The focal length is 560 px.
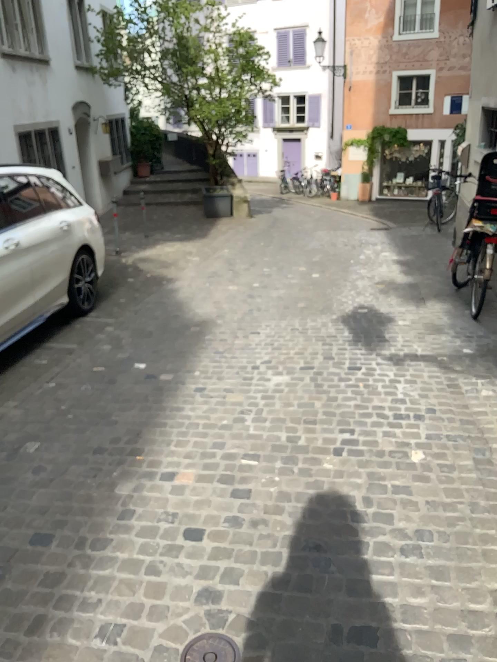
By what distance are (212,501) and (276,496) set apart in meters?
0.29

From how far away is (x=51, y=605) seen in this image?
197cm

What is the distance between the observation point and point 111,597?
199cm

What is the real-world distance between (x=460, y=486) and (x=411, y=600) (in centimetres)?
77

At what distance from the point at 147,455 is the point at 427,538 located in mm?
1435

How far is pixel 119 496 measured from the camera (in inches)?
101

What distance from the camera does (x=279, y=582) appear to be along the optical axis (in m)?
2.03

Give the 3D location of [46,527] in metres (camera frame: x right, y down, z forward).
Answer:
(-0.86, 0.87, 2.37)

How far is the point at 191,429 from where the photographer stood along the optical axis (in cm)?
318

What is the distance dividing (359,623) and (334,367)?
2251mm

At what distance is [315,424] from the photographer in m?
3.18

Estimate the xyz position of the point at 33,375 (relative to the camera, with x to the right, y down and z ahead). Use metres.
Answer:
(-1.57, 0.38, 4.08)

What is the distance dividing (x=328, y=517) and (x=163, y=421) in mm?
1273

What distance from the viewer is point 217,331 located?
4902mm

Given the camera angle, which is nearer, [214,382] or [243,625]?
[243,625]

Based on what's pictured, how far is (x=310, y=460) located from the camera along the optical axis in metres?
2.81

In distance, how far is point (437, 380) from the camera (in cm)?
368

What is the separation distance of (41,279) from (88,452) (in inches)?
80.8

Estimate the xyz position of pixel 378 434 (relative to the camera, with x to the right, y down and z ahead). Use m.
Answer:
(0.71, 0.60, 3.03)
